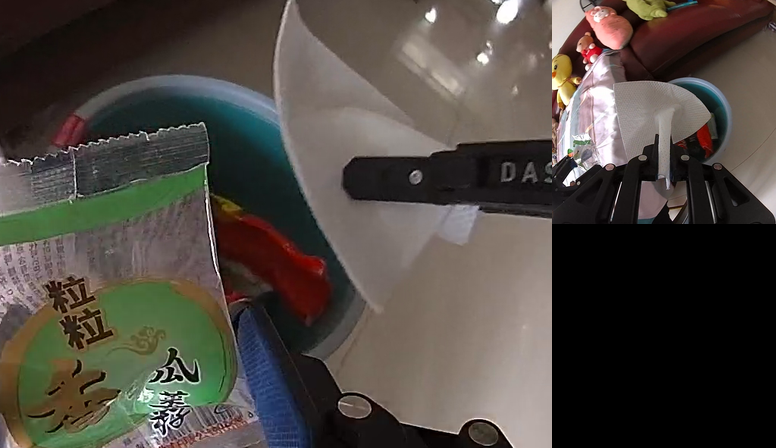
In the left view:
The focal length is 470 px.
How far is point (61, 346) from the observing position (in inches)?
3.32

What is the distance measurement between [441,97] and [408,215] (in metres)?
1.335

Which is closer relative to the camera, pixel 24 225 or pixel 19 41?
pixel 24 225

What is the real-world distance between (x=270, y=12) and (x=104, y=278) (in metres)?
1.266

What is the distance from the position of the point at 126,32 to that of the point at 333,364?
64.6 centimetres

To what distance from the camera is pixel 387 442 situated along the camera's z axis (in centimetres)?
7.4

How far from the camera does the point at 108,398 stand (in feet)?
0.292

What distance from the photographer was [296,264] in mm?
323

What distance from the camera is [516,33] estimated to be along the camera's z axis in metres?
2.183

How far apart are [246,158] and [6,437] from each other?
1.102 feet

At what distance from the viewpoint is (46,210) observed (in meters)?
0.087

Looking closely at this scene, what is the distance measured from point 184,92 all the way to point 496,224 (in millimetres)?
1079

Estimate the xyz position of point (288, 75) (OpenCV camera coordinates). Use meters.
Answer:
(0.007, -0.057, 0.175)

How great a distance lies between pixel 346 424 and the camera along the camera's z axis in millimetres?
77

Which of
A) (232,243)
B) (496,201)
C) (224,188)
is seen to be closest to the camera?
(496,201)

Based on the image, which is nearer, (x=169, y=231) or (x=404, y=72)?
(x=169, y=231)

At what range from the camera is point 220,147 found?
1.274 feet

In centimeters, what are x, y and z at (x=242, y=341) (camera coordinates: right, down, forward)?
(-0.7, 2.9, 11.2)

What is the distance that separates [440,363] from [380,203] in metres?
0.808

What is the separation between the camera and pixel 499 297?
1048 mm

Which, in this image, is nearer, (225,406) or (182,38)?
(225,406)

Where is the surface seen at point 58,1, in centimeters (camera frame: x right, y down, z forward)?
(-23.7, -26.1, 45.1)

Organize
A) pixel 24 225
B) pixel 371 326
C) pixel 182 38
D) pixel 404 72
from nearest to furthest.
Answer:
pixel 24 225 < pixel 371 326 < pixel 182 38 < pixel 404 72
